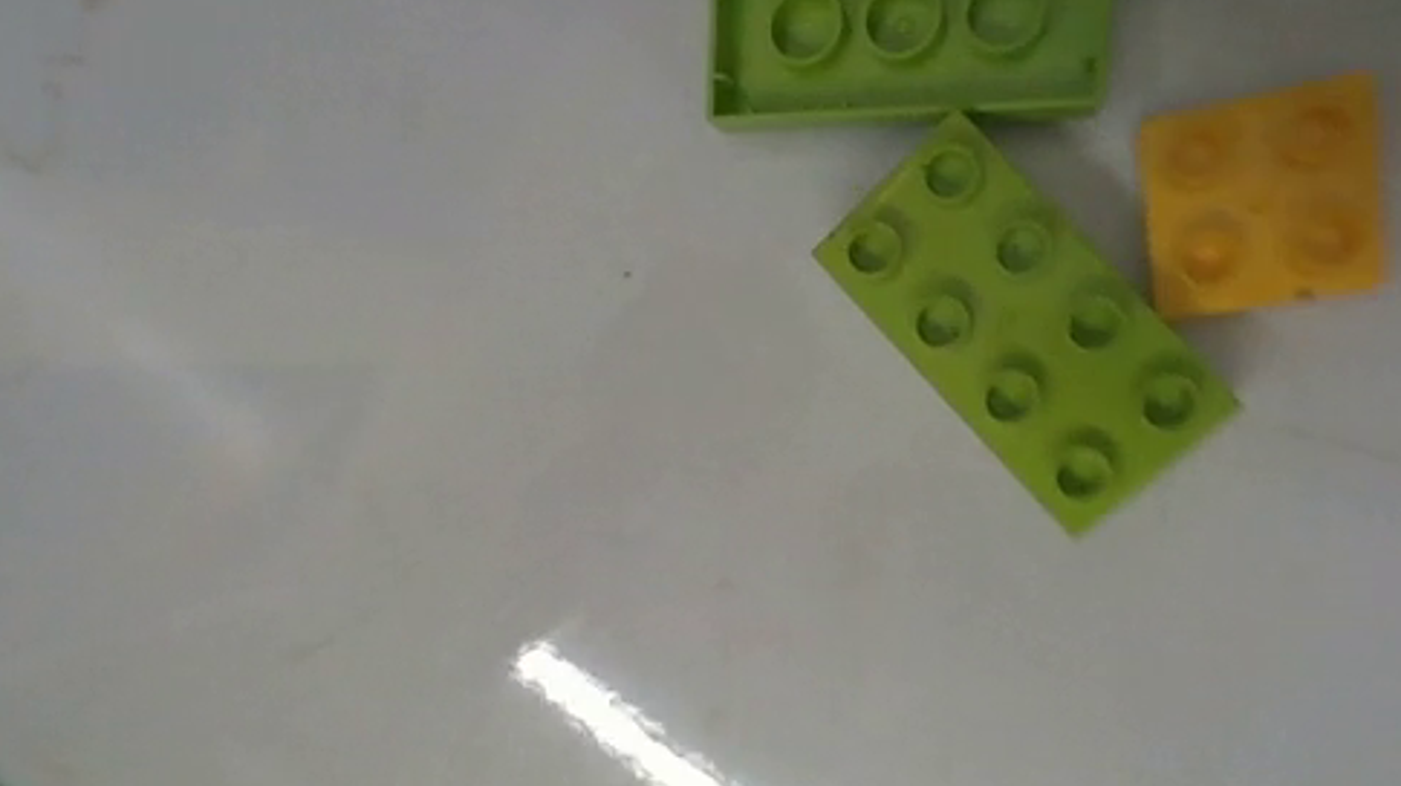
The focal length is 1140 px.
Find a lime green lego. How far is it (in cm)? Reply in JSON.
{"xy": [969, 270], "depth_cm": 18.0}
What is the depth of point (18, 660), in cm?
29.6
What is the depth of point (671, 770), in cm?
23.2
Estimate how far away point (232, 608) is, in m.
0.27
